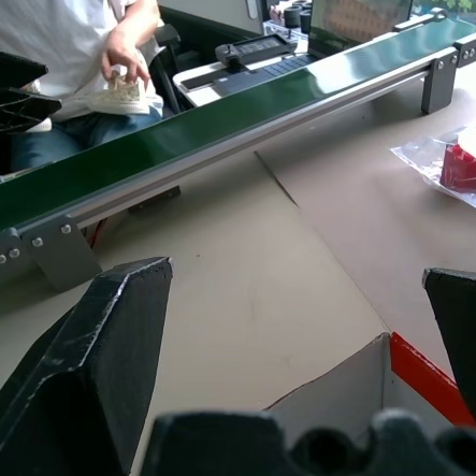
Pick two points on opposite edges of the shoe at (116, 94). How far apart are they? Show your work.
True size ~ 11.3 cm
Edge pixels: (92, 94), (145, 94)
Size in pixels = 145 - 92 = 53 px
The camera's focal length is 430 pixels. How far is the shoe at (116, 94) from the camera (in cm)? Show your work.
Distance = focal length * true size / size in pixels = 430 * 11.3 / 53 = 91.7 cm
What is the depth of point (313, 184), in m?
0.43
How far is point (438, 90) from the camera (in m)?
0.50
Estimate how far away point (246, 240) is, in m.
0.37
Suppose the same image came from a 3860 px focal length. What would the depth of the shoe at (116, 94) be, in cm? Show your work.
Distance = focal length * true size / size in pixels = 3860 * 11.3 / 53 = 823.0 cm
